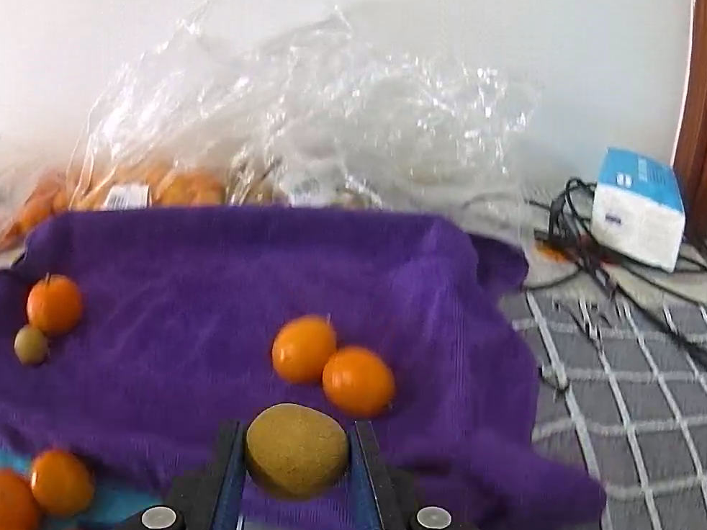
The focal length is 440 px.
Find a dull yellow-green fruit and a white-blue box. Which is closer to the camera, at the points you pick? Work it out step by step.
Dull yellow-green fruit: pixel (296, 449), depth: about 10.6 cm
White-blue box: pixel (637, 209), depth: about 27.7 cm
Depths: 10.6 < 27.7
Answer: dull yellow-green fruit
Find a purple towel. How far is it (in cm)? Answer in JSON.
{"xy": [188, 294], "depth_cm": 30.1}
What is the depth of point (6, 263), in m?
0.361
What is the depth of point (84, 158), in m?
0.402
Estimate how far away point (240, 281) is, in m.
0.307
